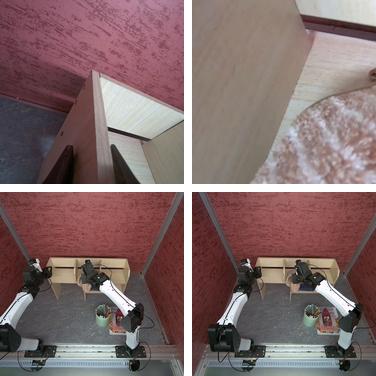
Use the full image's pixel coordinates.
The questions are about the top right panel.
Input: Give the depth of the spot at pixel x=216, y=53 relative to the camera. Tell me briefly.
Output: The camera is separated from the spot at pixel x=216, y=53 by 12.1 cm.
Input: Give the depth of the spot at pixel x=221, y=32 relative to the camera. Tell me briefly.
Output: The camera is separated from the spot at pixel x=221, y=32 by 12.2 cm.
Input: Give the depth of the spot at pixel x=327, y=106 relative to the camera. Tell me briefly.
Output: The camera is separated from the spot at pixel x=327, y=106 by 10.3 cm.
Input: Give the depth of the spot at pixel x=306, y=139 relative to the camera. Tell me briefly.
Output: The camera is separated from the spot at pixel x=306, y=139 by 9.4 cm.
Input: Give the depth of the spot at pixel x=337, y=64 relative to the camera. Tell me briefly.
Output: The camera is separated from the spot at pixel x=337, y=64 by 17.6 cm.
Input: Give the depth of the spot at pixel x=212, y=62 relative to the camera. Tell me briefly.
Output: The camera is separated from the spot at pixel x=212, y=62 by 12.1 cm.
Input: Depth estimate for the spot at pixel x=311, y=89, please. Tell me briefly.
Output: From where the picture was taken, the spot at pixel x=311, y=89 is about 17.6 cm away.
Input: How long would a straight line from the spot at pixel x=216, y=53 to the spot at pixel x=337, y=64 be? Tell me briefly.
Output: Straight-line distance, the spot at pixel x=216, y=53 to the spot at pixel x=337, y=64: 8.5 cm.
